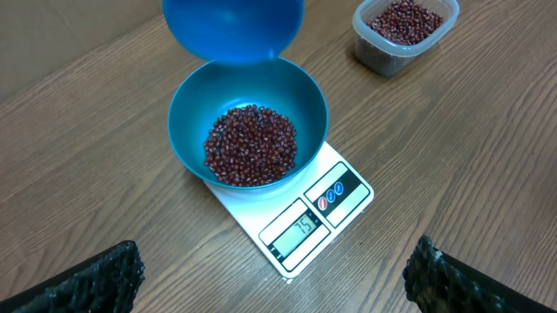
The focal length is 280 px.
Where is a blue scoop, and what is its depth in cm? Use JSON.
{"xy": [235, 31], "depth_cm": 19.9}
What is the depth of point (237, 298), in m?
0.31
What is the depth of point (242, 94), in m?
0.37
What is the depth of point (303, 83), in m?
0.33
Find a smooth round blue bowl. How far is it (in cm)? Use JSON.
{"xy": [271, 83], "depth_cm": 36.0}
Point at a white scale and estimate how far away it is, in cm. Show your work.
Location: (292, 216)
Edge pixels: (247, 233), (338, 153)
Apparent size = √((338 − 247)² + (233 − 153)²) = 121 px
Real size ≈ 15.1 cm
Depth = focal length × real size / apparent size = 280 × 15.1 / 121 = 34.9 cm
